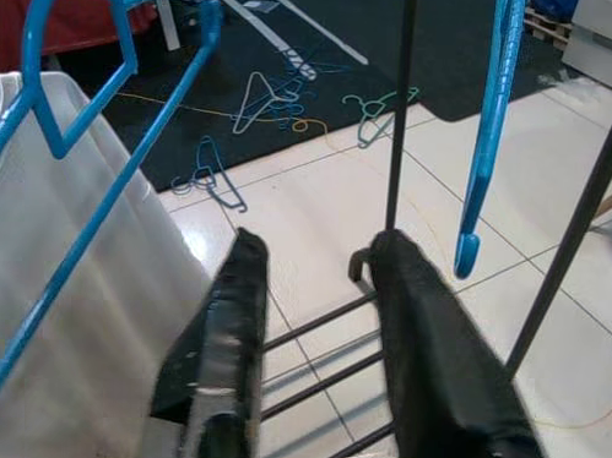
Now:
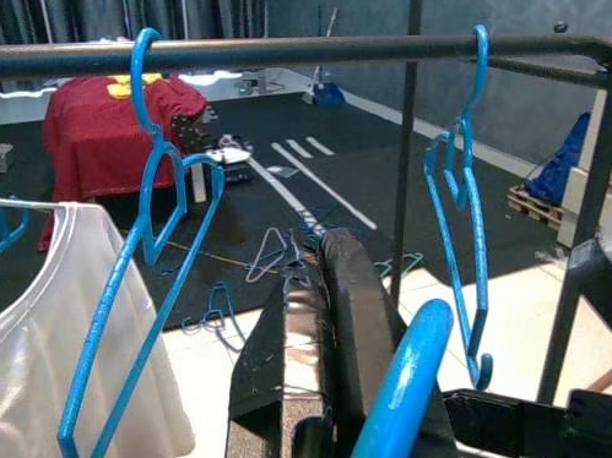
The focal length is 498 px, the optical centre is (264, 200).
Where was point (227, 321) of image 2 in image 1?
[218, 177]
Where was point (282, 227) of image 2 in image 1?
[266, 70]
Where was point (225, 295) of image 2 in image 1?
[212, 150]
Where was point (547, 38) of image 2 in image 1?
out of view
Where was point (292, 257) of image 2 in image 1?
on the gripper
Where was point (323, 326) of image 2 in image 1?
on the gripper
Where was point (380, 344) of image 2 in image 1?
on the gripper
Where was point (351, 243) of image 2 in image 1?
on the gripper
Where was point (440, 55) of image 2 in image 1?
out of view
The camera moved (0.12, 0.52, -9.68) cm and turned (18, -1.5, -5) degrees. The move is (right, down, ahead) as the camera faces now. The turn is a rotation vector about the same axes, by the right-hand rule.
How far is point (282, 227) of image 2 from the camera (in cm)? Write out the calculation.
Match in image 1: (266, 70)
Lens distortion: small
With the camera's turn undone = (266, 70) rotated by (-18, 1.5, 5) degrees = (283, 230)
Parallax in y = 230 - 227 = 3 px, too small to triangulate
Estimated depth ≈ 176.8 cm
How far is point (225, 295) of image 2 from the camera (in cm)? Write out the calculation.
Match in image 1: (212, 150)
Lens distortion: small
With the camera's turn undone = (212, 150) rotated by (-18, 1.5, 5) degrees = (222, 304)
Parallax in y = 304 - 295 = 9 px, too small to triangulate
Estimated depth ≈ 143.2 cm
